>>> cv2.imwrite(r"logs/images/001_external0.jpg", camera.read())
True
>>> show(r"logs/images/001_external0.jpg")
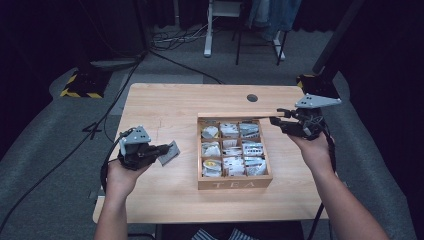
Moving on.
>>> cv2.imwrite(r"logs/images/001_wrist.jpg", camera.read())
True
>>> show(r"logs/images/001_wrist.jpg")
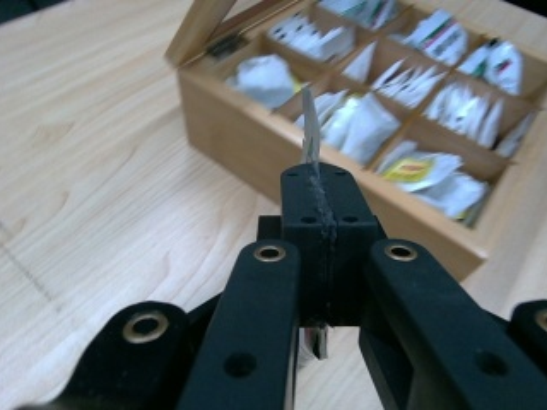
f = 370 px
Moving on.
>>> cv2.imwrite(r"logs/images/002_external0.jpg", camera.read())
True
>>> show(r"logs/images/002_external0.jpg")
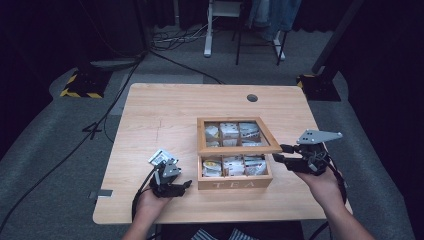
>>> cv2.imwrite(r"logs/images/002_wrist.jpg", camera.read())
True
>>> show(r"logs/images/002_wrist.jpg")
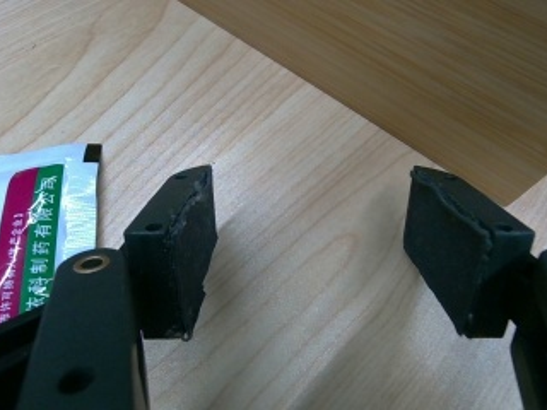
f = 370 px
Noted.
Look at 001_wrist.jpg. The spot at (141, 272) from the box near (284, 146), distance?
About 5.0 inches apart.
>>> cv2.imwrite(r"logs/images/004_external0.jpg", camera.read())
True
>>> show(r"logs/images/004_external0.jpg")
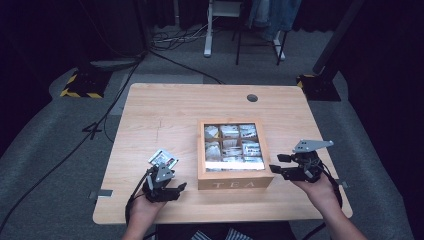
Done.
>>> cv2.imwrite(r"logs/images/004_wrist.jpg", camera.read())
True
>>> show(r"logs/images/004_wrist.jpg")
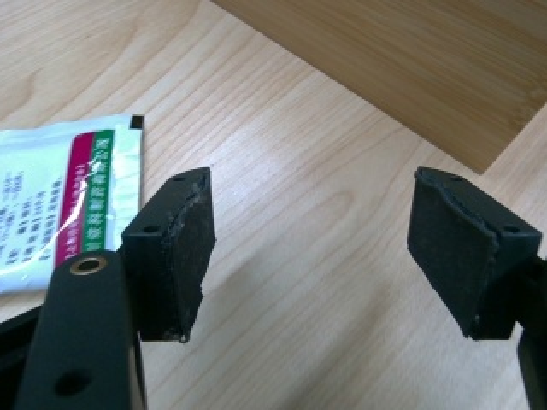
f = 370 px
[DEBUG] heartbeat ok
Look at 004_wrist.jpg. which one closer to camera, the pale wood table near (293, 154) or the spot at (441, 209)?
the spot at (441, 209)
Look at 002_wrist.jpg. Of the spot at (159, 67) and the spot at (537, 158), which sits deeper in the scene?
The spot at (159, 67), I'd say.
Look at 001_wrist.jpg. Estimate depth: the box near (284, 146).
Maybe 9.2 inches.
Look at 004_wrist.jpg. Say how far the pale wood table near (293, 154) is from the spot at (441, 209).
It comes to 2.7 inches.
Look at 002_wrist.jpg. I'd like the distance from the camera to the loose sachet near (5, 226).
Depth: 3.9 inches.
